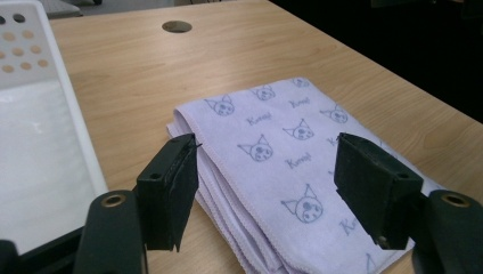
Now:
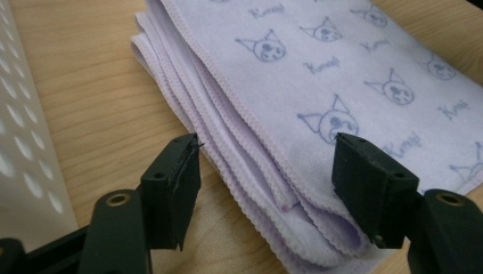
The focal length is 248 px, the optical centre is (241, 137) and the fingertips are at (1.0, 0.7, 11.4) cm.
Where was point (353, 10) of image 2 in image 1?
[322, 111]
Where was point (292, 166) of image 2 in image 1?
[277, 240]
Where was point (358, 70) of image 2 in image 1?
[324, 162]
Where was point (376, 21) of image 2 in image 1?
[339, 118]
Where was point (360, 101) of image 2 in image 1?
[325, 187]
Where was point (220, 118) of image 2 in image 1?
[229, 205]
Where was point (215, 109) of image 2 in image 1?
[226, 199]
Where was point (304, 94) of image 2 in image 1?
[285, 185]
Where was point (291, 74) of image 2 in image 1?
[276, 170]
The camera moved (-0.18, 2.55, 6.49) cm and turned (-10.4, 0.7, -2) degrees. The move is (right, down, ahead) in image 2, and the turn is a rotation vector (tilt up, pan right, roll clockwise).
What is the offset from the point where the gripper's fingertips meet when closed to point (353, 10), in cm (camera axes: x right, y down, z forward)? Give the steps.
Match in image 1: (322, 111)
Lens distortion: small
Corrected for the turn = (322, 111) rotated by (10.4, -0.7, 2) degrees = (323, 67)
Parallax in y = 67 - 10 = 57 px
Pixels from centre = 67 - 137 = -70 px
Depth = (focal length · move down - pixels from centre · move ahead) / parallax = (248 · 2.55 - (-70) · 6.49) / 57 = (632.4 - (-454.3)) / 57 = 1086.7 / 57 = 19.1 cm
Right of the camera = (x - centre x) · depth / focal length = (353 - 241) · 19.1 / 248 = 8.6 cm
Down from the camera = (y - centre y) · depth / focal length = (10 - 137) · 19.1 / 248 = -9.8 cm
From the fingertips = (right, down, depth) - fingertips = (8.6, -9.8, 19.1) - (1.0, 0.7, 11.4) = (7.6, -10.5, 7.7) cm
If I closed now, would that point be between the fingertips? no
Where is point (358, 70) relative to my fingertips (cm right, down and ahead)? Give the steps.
Match in image 1: (324, 162)
Lens distortion: small
Corrected for the turn = (324, 162) rotated by (10.4, -0.7, 2) degrees = (320, 120)
Parallax in y = 120 - 70 = 50 px
Pixels from centre = 120 - 137 = -17 px
Depth = (focal length · move down - pixels from centre · move ahead) / parallax = (248 · 2.55 - (-17) · 6.49) / 50 = (632.4 - (-110.33)) / 50 = 742.73 / 50 = 14.9 cm
Right of the camera = (x - centre x) · depth / focal length = (358 - 241) · 14.9 / 248 = 7.0 cm
Down from the camera = (y - centre y) · depth / focal length = (70 - 137) · 14.9 / 248 = -4.0 cm
From the fingertips = (right, down, depth) - fingertips = (7.0, -4.0, 14.9) - (1.0, 0.7, 11.4) = (6.0, -4.7, 3.5) cm
If I closed now, would that point be between the fingertips? no
